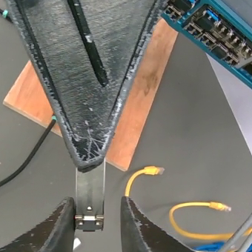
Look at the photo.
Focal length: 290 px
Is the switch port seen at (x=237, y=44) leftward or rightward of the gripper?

right

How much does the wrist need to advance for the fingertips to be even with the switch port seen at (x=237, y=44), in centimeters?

14.1 centimeters

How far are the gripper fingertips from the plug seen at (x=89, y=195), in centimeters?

1.6 centimeters

